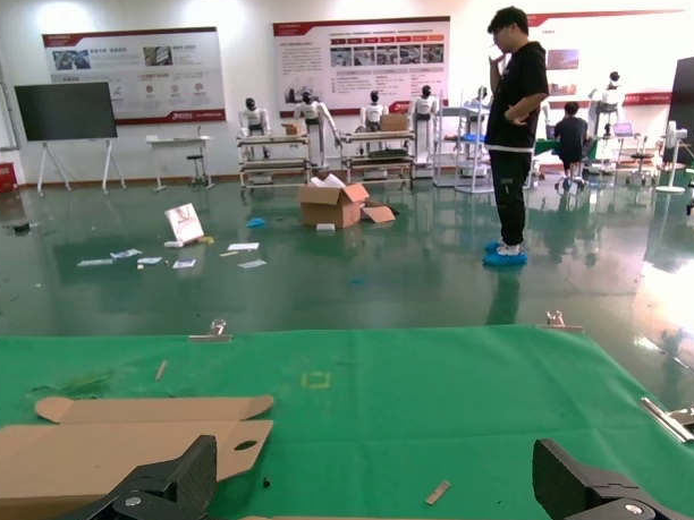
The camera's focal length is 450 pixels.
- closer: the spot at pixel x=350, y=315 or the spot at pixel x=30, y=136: spot at pixel x=350, y=315
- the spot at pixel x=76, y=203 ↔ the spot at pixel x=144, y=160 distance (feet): 5
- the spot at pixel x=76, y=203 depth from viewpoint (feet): 20
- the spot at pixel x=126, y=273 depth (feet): 12
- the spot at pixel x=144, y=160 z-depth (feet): 23
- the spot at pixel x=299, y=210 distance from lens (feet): 18
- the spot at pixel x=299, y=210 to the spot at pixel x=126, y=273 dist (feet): 8
